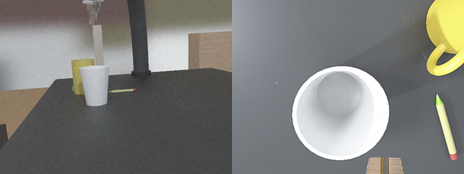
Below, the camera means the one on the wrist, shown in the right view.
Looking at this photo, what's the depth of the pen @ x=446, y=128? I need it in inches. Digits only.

13.8

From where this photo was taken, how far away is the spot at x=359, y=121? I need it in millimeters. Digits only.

306

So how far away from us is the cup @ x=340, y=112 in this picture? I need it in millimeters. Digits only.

346

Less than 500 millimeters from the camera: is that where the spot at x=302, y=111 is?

yes

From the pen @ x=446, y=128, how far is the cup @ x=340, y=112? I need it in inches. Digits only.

5.2

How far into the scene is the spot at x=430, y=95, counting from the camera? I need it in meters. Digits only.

0.353

